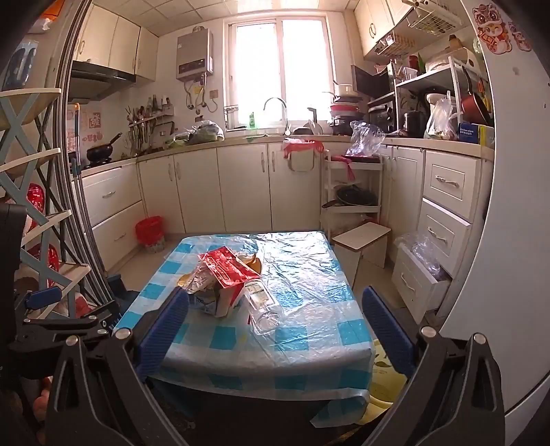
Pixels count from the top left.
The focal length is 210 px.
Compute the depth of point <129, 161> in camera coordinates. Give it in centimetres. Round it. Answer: Estimated at 135 cm.
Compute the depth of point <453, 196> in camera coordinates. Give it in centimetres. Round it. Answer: Estimated at 57 cm.
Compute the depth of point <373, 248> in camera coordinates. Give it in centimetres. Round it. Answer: Estimated at 123 cm.
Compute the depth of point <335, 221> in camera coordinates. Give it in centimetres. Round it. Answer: Estimated at 136 cm.
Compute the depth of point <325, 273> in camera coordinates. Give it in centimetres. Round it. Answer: Estimated at 50 cm.
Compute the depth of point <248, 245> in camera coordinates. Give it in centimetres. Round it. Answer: Estimated at 67 cm.
